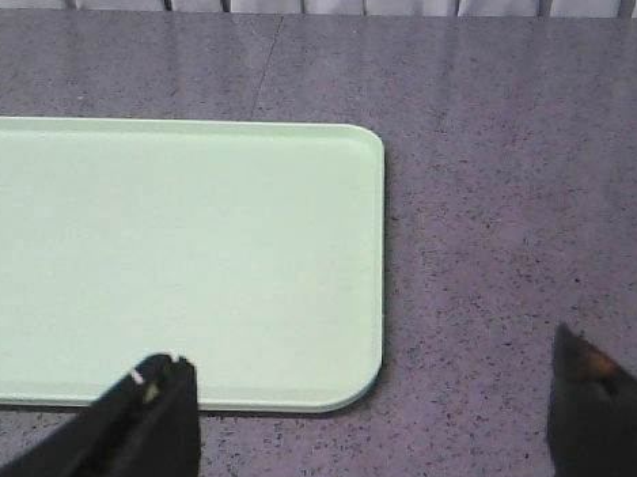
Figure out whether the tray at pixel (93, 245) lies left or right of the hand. The tray at pixel (93, 245)? left.
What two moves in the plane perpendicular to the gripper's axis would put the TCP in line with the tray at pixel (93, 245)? Move 0.174 metres to the left and 0.100 metres down.
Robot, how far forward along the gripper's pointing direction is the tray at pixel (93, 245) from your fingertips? 0.297 metres ahead.
